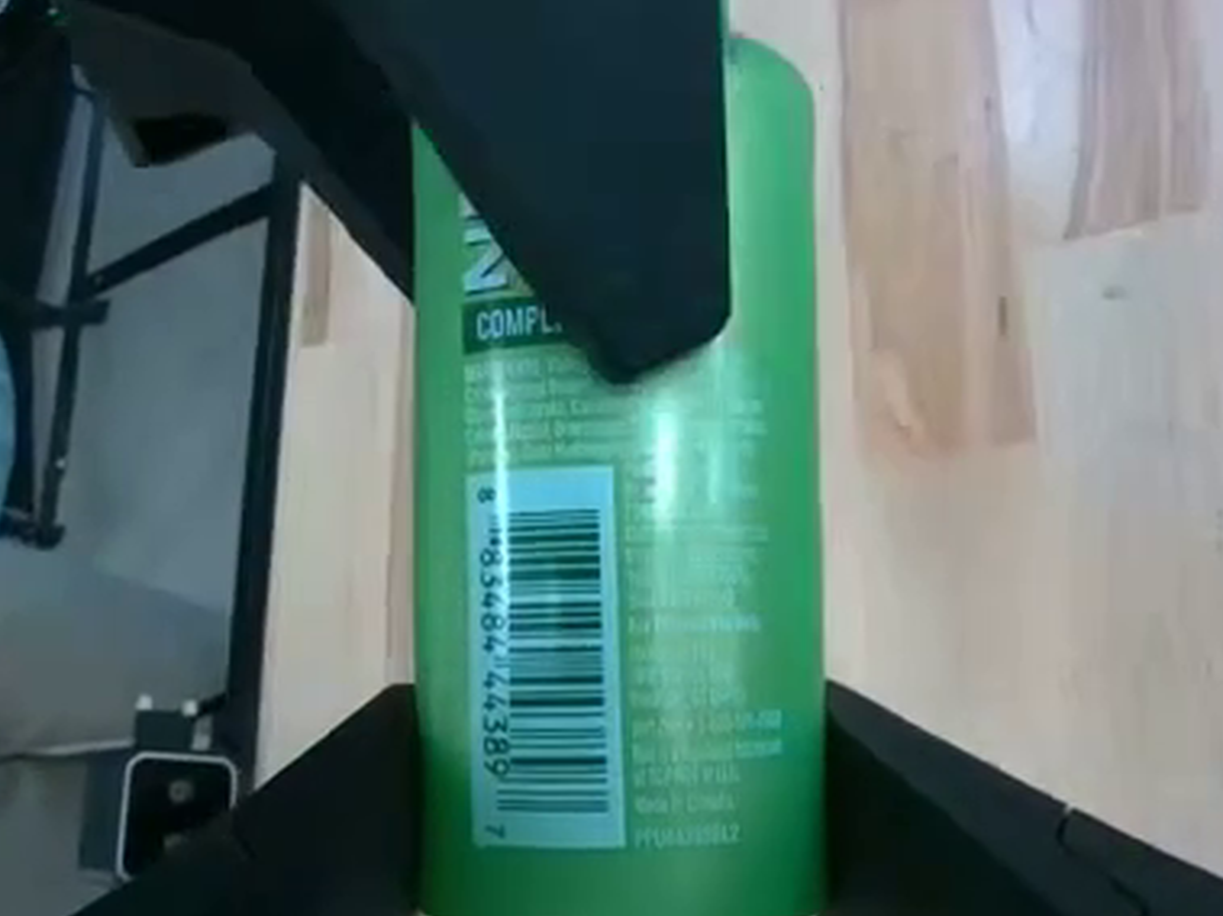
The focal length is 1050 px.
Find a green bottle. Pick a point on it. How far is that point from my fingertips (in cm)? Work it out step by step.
Where the fingertips would meet: at (631, 739), depth ≈ 10.9 cm
Green bottle: at (617, 501), depth ≈ 8.5 cm
Forward = object depth − fingertip depth = 8.5 − 10.9 = -2.4 cm
Right of the fingertips ≈ -0.3 cm
Down from the fingertips ≈ -2.3 cm
Distance = √(forward² + right² + down²) = √((-2.4)² + (-0.3)² + (-2.3)²) = 3.3 cm
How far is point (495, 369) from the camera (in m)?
0.088
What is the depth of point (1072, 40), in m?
0.264
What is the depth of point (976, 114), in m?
0.276
